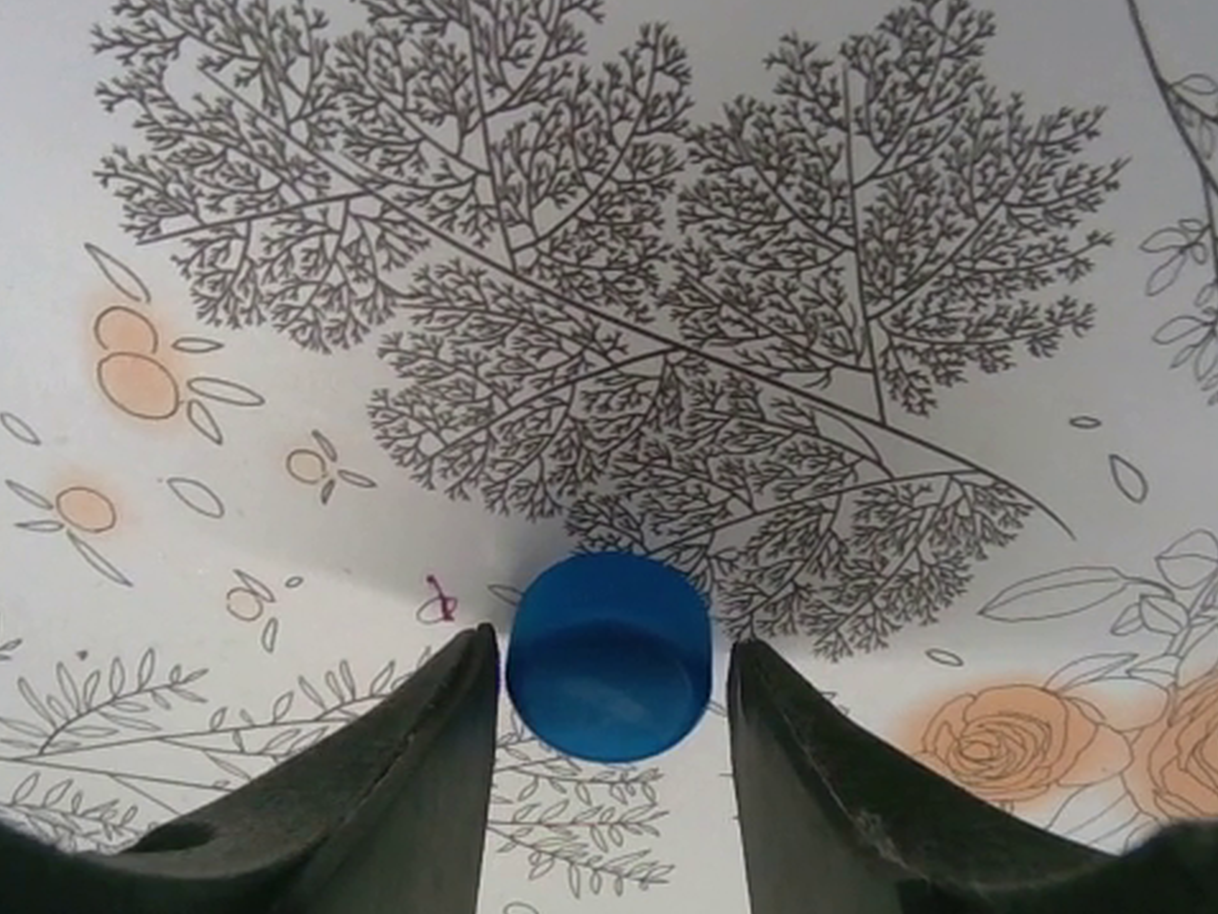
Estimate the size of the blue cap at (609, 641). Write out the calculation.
True size ≈ 3.0 cm
Endpoints: (609, 552), (609, 764)
Apparent size = 764 - 552 = 212 px
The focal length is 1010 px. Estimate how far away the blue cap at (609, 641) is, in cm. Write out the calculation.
Depth = focal length · true size / apparent size = 1010 · 3.0 / 212 = 14.3 cm
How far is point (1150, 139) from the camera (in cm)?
11.3
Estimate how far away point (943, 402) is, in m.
0.131
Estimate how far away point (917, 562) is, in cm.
14.5
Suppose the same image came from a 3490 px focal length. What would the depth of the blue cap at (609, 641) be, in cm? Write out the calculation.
Depth = focal length · true size / apparent size = 3490 · 3.0 / 212 = 49.4 cm
